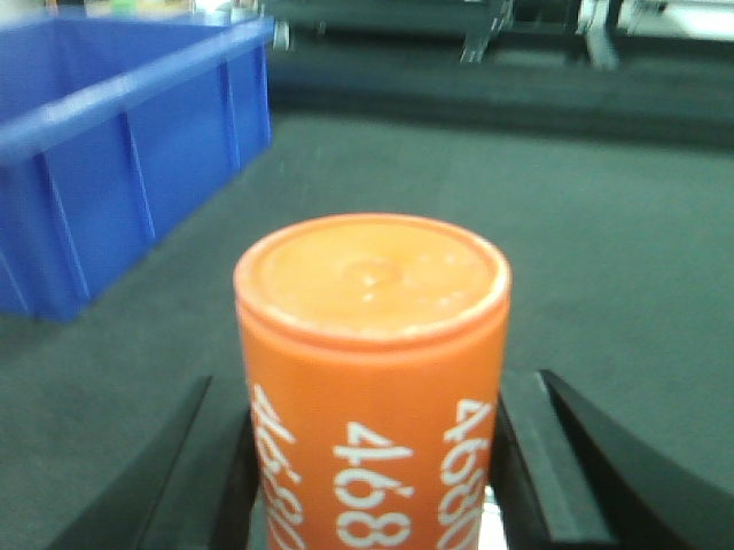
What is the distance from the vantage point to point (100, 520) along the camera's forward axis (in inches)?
2.67

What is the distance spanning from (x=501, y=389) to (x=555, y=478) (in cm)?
1.9

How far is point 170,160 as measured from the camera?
0.574 metres

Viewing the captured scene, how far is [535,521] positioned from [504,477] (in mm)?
14

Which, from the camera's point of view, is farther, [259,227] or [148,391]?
[259,227]

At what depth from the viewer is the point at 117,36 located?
799mm

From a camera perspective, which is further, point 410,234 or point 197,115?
point 197,115

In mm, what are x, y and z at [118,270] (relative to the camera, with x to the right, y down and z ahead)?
(-228, 16, 523)

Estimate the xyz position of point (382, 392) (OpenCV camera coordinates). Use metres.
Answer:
(0.002, 0.018, 0.074)

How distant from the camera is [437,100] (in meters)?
0.895

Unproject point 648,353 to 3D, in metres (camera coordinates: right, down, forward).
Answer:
(0.223, 0.079, 0.452)

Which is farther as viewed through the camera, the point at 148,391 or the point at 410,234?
the point at 148,391

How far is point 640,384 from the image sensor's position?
42.3 centimetres

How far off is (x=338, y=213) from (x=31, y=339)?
296 millimetres

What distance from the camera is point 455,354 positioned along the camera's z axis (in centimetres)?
7.5

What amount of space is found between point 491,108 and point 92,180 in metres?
0.610

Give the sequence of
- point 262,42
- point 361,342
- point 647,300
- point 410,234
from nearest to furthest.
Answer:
1. point 361,342
2. point 410,234
3. point 647,300
4. point 262,42

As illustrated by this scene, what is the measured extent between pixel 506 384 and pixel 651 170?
2.490 feet

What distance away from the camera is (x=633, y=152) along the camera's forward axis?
2.643ft

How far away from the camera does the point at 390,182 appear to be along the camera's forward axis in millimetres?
721

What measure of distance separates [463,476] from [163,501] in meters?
0.043

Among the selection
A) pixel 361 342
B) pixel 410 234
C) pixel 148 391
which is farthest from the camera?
pixel 148 391

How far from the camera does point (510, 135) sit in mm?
869
